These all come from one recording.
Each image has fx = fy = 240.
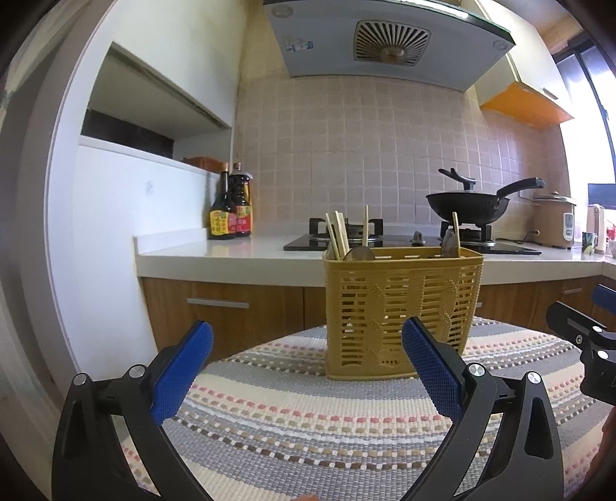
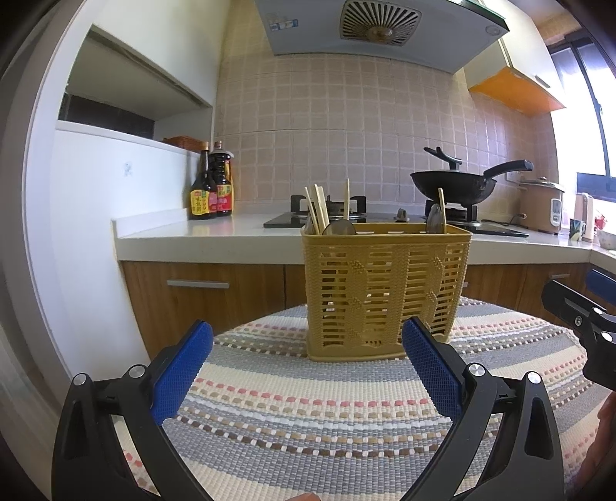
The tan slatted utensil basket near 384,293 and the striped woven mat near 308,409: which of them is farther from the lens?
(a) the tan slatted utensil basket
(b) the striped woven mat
a
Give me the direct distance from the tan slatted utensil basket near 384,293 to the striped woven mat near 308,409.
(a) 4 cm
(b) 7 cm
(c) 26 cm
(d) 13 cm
d
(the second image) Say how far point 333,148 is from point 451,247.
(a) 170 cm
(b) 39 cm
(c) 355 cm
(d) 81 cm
d
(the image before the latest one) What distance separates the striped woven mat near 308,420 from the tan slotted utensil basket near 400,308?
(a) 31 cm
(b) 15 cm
b
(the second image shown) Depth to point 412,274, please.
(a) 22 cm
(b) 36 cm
a
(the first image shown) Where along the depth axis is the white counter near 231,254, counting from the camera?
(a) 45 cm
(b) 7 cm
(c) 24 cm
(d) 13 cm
a
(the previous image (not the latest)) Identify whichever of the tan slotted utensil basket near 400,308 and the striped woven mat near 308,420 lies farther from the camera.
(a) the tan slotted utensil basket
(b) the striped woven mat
a
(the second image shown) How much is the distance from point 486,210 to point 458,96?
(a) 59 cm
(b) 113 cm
a
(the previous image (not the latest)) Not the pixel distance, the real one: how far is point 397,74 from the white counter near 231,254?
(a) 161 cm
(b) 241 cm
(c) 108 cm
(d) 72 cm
c
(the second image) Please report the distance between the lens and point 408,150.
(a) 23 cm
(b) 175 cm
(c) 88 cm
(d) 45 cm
c
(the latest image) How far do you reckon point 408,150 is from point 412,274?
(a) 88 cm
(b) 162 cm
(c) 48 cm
a
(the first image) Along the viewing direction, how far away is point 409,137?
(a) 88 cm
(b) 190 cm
a
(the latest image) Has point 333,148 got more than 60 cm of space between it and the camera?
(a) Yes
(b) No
a
